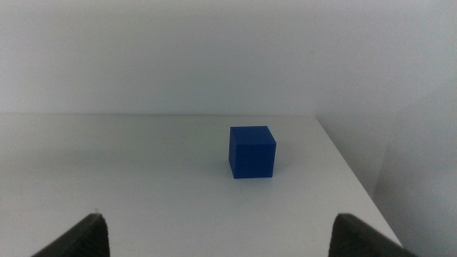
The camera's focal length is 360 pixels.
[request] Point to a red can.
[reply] not in this picture
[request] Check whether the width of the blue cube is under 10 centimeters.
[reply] yes
